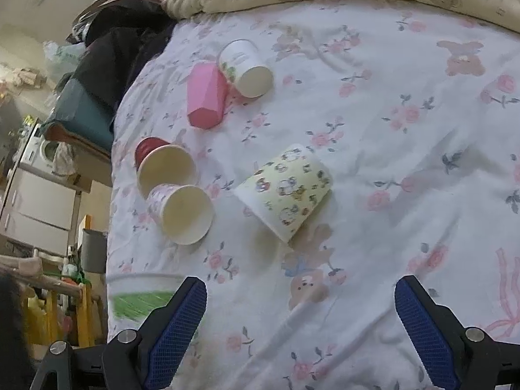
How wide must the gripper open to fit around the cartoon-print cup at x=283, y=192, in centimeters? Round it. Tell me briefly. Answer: 7cm wide.
